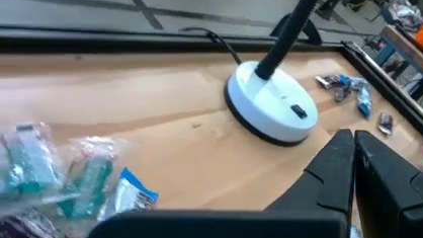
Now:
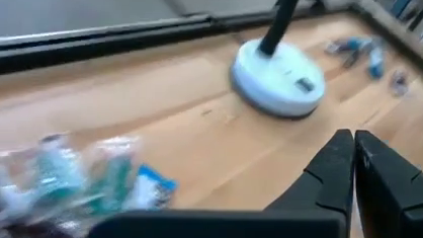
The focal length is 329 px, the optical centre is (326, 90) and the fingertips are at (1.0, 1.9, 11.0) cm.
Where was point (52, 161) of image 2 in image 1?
[26, 152]
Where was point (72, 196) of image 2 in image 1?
[41, 193]
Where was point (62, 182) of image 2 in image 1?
[33, 176]
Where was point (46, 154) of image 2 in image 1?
[20, 144]
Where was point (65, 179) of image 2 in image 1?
[37, 173]
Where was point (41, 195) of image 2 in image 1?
[5, 188]
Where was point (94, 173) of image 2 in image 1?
[71, 171]
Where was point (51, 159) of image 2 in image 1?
[25, 150]
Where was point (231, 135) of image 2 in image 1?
[220, 152]
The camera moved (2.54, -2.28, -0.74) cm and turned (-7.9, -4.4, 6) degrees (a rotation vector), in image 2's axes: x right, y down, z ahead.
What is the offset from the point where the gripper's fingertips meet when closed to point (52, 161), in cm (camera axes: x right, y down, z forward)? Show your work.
Match in image 1: (26, 152)
Lens distortion: small
Without the rotation = (26, 152) rotated by (7.9, 4.4, -6) degrees = (80, 131)
Parallax in y = 131 - 161 = -30 px
Pixels from centre = 131 - 90 = 41 px
Depth = (focal length * move down - pixels from centre * move ahead) / parallax = (329 * (-2.28) - 41 * (-0.74)) / (-30) = (-750.12 - (-30.34)) / (-30) = -719.78 / (-30) = 24.0 cm
Right of the camera: about -20.3 cm
Down from the camera: about 5.3 cm
Offset = (right, down, depth) - fingertips = (-20.3, 5.3, 24.0) - (1.0, 1.9, 11.0) = (-21.3, 3.4, 13.0) cm
Between the fingers? no
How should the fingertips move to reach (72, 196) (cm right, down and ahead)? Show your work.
Match in image 1: (41, 193)
Lens distortion: small
Without the rotation = (41, 193) rotated by (7.9, 4.4, -6) degrees = (100, 166)
Parallax in y = 166 - 196 = -30 px
Pixels from centre = 166 - 90 = 76 px
Depth = (focal length * move down - pixels from centre * move ahead) / parallax = (329 * (-2.28) - 76 * (-0.74)) / (-30) = (-750.12 - (-56.24)) / (-30) = -693.88 / (-30) = 23.1 cm
Right of the camera: about -18.1 cm
Down from the camera: about 7.6 cm
Offset = (right, down, depth) - fingertips = (-18.1, 7.6, 23.1) - (1.0, 1.9, 11.0) = (-19.1, 5.7, 12.1) cm
Between the fingers? no
